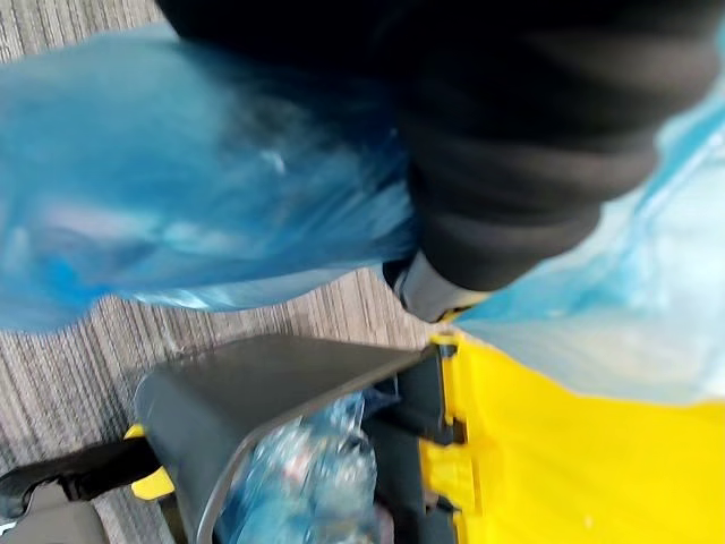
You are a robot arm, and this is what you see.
The camera sees the surface at (136, 104) at a depth of 7 centimeters.
The camera sees the surface at (701, 168) at a depth of 8 centimeters.
The camera sees the surface at (7, 368) at a depth of 43 centimeters.
The camera sees the surface at (622, 257) at a depth of 8 centimeters.
The camera sees the surface at (15, 112) at a depth of 6 centimeters.
